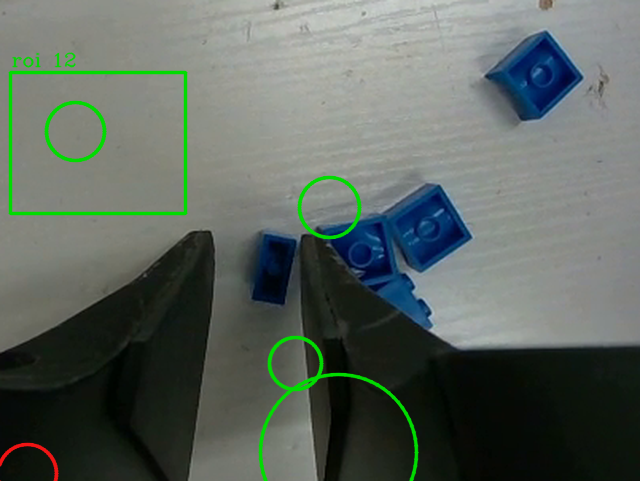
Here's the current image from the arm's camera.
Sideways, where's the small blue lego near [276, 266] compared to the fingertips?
right 3 millimetres
